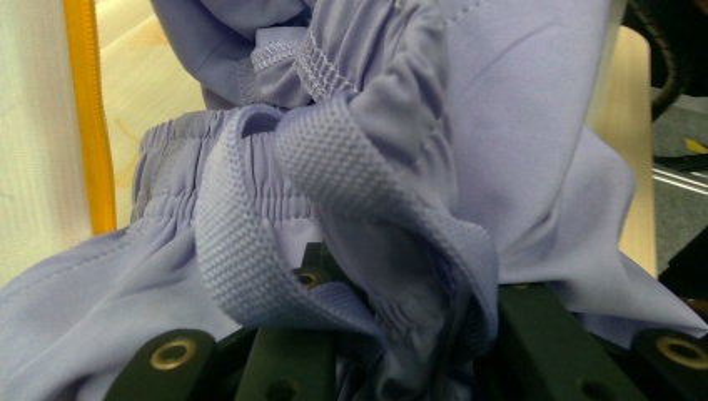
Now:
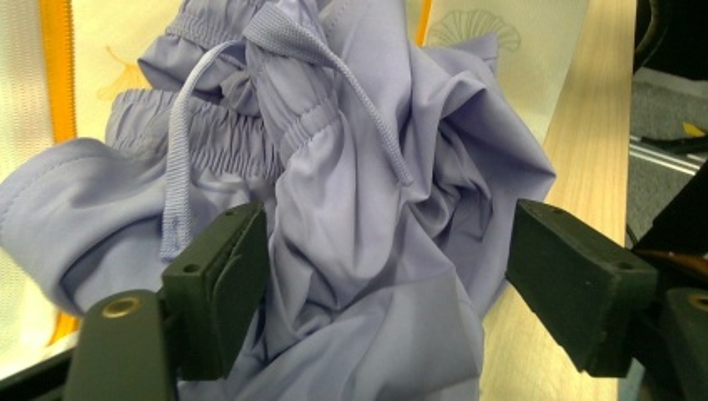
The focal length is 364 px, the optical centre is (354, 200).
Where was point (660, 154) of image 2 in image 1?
[665, 172]
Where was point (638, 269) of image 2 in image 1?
on the gripper
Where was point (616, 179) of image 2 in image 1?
[643, 253]
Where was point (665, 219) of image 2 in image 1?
[682, 263]
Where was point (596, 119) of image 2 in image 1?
hidden
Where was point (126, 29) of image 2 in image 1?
[131, 95]
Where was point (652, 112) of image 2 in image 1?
[653, 129]
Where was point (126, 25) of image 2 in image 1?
[131, 91]
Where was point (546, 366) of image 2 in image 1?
out of view
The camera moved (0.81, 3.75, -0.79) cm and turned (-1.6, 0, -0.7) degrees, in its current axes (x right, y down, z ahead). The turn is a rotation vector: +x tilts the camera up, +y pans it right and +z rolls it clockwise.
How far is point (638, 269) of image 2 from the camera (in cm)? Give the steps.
In image 1: it moves with the camera, so can't triangulate
Depth ≈ 6.3 cm
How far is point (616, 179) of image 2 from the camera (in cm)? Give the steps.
In image 1: (643, 253)
Lens distortion: small
Corrected for the turn = (643, 253) rotated by (1.6, 0, 0.7) degrees = (641, 246)
Parallax in y = 246 − 179 = 67 px
Pixels from centre = 246 − 200 = 46 px
Depth = (focal length × move down − pixels from centre × move ahead) ÷ parallax = (364 × 3.75 − 46 × (-0.79)) ÷ 67 = (1365 − (-36.34)) ÷ 67 = 1401.34 ÷ 67 = 20.9 cm
